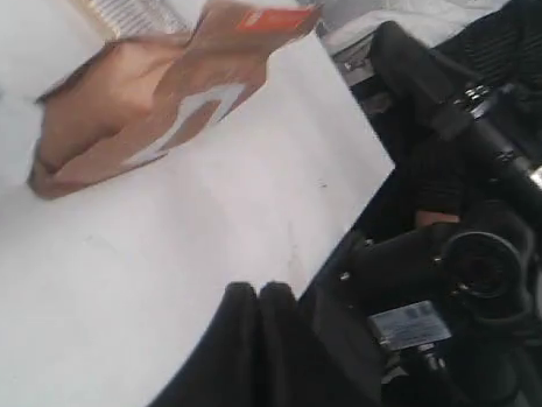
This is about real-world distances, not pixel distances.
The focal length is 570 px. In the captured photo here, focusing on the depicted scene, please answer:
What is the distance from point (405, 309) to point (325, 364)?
0.377 meters

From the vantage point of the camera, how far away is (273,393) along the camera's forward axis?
78 mm

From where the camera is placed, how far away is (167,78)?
0.802 feet

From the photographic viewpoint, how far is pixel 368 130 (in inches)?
25.98

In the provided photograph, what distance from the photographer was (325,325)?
432mm

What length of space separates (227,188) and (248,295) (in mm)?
319

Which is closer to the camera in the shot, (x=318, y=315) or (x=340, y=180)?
(x=318, y=315)

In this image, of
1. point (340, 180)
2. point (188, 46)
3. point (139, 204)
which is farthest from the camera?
point (340, 180)

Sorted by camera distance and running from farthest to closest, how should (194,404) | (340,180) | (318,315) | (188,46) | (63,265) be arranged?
(340,180)
(318,315)
(63,265)
(188,46)
(194,404)

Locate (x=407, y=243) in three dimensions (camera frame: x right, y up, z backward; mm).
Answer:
(105, -30, -448)

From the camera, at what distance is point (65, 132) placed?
0.265 meters

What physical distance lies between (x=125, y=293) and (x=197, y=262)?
0.204ft

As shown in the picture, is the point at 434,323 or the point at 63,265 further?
the point at 434,323

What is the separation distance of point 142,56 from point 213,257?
0.586 ft

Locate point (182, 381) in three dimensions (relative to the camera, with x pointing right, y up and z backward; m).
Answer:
(-0.012, -0.024, -0.080)

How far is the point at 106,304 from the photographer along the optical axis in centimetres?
31.0

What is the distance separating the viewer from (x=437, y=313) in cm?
43.7

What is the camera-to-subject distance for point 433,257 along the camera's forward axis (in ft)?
1.393

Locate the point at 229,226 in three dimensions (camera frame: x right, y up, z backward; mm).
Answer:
(-30, -17, -409)

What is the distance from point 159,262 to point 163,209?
0.038 meters

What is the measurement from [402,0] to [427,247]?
69.3 cm

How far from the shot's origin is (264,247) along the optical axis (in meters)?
0.428

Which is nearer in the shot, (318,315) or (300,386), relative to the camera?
(300,386)
